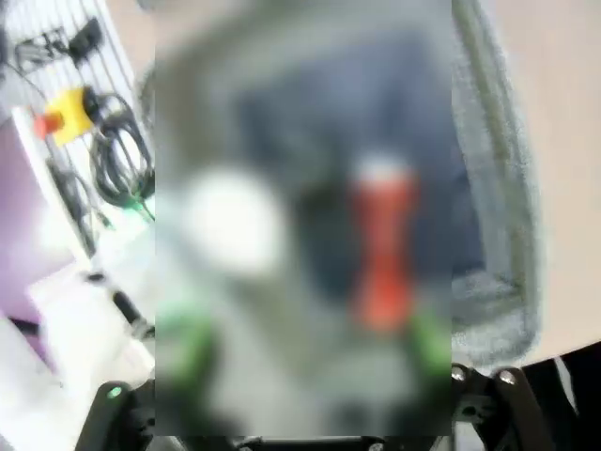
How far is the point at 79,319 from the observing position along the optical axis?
346 mm

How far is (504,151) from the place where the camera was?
0.713 feet

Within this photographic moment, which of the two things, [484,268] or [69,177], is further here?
[69,177]

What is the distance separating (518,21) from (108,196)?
1.939 ft

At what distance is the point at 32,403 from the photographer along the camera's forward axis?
24.6 centimetres

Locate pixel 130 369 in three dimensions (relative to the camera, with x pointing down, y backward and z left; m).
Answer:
(0.284, -0.608, 0.353)

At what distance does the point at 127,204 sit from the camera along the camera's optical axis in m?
0.496

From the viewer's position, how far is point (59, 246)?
550 mm

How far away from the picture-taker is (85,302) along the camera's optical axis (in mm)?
364

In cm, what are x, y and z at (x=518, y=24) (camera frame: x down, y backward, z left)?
(-15.6, -18.5, -16.4)

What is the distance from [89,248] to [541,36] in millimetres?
723

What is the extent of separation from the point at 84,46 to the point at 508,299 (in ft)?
2.155

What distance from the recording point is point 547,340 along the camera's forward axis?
0.950 feet

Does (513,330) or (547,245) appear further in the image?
(547,245)

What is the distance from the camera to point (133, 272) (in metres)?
0.436

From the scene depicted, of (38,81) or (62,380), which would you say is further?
(38,81)

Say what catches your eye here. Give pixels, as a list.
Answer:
- red can [382, 254]

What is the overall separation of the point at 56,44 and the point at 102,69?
0.305ft
